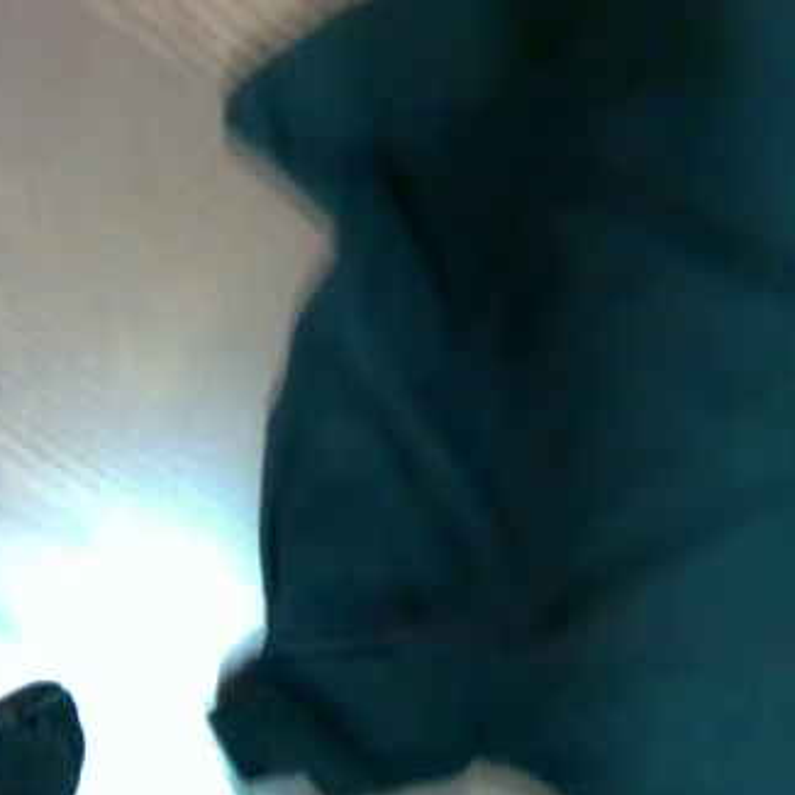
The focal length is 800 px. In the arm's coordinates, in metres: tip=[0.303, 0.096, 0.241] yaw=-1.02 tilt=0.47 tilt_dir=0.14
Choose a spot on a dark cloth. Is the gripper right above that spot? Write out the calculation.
Dark cloth: pixel (752, 425)
Where the gripper would land: (336, 499)
Offset right in the picture ≈ 0.192 m
Offset up in the picture ≈ 0.034 m
Picture right, in the arm's axes = (cos(yaw), sin(yaw)) = (cos(-1.02), sin(-1.02)) = (0.523, -0.852)
Picture up, in the arm's axes = (-sin(yaw), cos(yaw)) = (0.852, 0.523)
Move = offset right × picture right + offset up × picture up = 0.192 × (0.523, -0.852) + 0.034 × (0.852, 0.523) = (0.129, -0.146) m
Goal = tip + move = (0.303, 0.096) + (0.129, -0.146) = (0.432, -0.050) m
Distance to move = √(0.129² + (-0.146)²) = 0.195 m
Lined up (within 0.02 m)? 0.195 ≥ 0.02, so no
